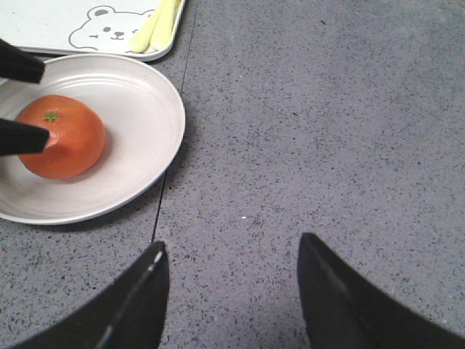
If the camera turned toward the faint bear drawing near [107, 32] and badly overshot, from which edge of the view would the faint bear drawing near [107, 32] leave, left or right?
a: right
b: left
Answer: a
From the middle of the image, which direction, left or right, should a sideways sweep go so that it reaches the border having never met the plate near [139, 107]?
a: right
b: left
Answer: a
